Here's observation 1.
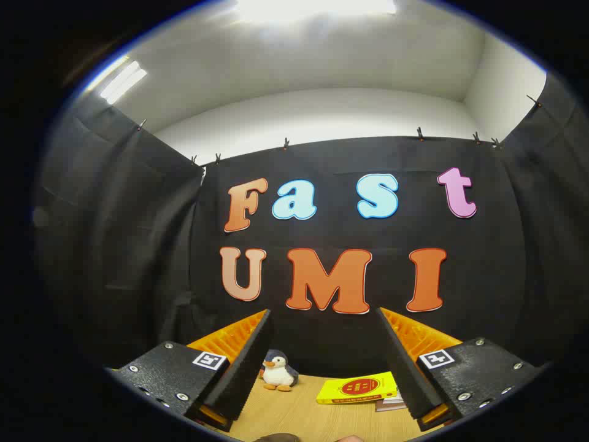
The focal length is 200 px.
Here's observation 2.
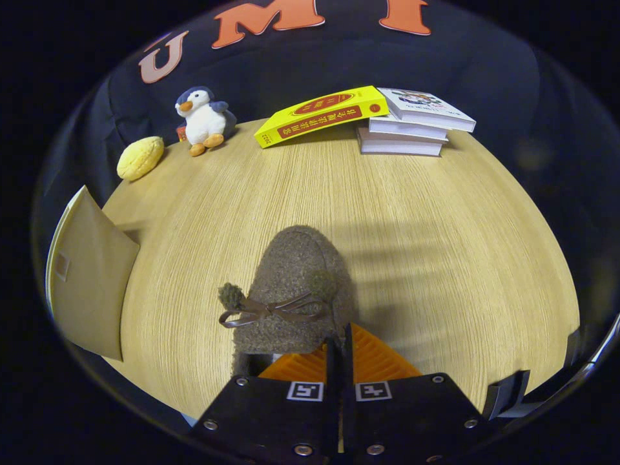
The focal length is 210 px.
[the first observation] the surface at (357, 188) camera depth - 897 millimetres
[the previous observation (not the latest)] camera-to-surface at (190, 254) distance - 1218 millimetres
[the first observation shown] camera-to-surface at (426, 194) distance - 758 millimetres
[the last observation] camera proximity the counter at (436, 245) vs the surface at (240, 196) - the counter at (436, 245)
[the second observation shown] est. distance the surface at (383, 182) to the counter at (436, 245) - 134 millimetres
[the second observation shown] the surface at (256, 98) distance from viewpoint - 545 millimetres
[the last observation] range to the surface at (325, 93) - 512 millimetres
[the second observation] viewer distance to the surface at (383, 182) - 293 millimetres
